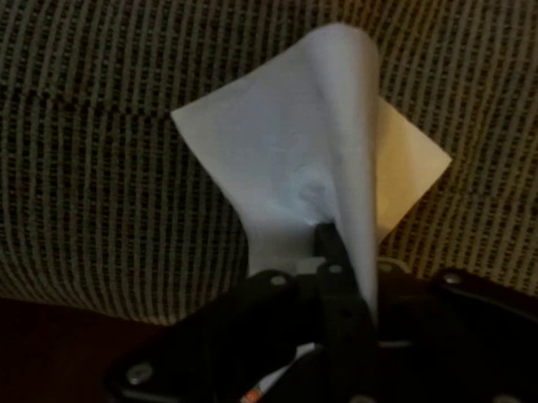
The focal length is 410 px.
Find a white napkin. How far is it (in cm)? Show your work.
Location: (315, 157)
Edge pixels: (244, 227), (416, 128)
Apparent size = √((416 − 244)² + (227 − 128)²) = 198 px
Physical size ≈ 7.9 cm
Depth = focal length × physical size ÷ apparent size = 410 × 7.9 ÷ 198 = 16.4 cm
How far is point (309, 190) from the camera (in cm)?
15.6
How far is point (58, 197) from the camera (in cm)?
16.3
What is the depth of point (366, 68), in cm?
14.4
